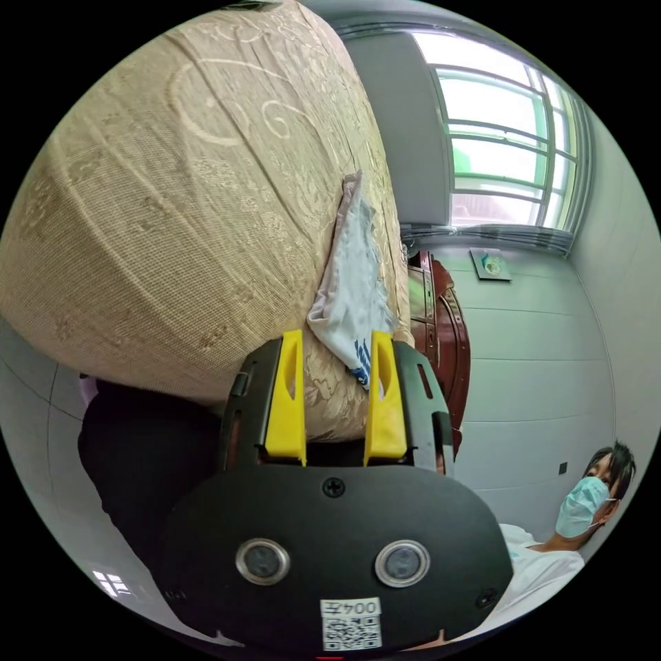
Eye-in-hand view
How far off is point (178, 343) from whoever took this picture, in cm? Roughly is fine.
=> 18
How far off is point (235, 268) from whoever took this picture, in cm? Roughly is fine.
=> 23
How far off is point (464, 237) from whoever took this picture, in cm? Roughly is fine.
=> 384
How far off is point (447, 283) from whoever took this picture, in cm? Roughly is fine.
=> 360
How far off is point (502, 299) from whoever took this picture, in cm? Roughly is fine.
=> 311
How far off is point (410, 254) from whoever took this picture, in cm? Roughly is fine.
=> 409
